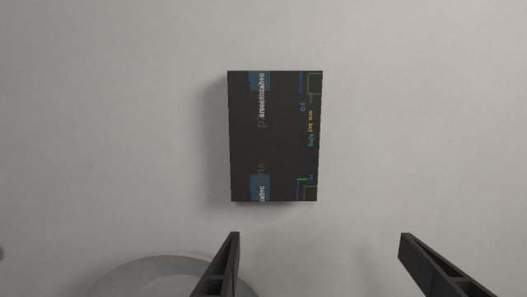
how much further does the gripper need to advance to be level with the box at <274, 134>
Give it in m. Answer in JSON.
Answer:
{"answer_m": 0.067}
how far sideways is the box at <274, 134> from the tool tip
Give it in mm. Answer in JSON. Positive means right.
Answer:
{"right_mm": -17}
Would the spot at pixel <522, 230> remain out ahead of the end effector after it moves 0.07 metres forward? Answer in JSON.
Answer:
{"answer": true}
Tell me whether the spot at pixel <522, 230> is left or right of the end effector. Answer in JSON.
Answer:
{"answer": "right"}
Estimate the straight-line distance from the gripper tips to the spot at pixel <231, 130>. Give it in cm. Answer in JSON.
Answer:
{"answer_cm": 8.8}
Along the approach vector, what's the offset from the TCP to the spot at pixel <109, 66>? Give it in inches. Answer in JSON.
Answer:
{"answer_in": 3.5}
